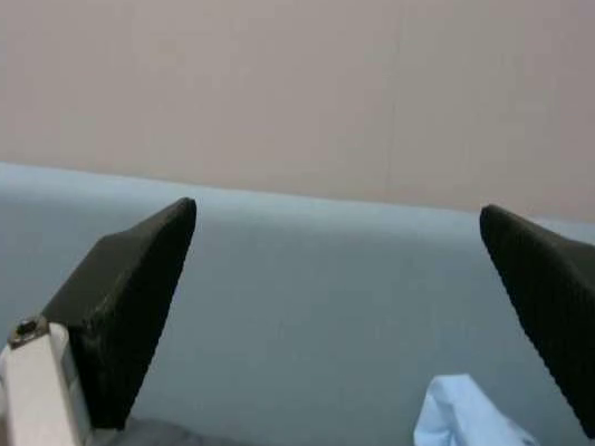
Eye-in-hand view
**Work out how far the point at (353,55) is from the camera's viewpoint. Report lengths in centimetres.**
It's about 70.0 cm away.

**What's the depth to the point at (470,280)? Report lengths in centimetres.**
The camera is 65.5 cm from the point at (470,280).

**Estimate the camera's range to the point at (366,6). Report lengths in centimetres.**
About 67.2 cm.

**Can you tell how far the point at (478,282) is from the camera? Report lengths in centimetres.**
About 65.3 cm.

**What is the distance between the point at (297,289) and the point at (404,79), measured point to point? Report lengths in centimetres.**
~36.8 cm

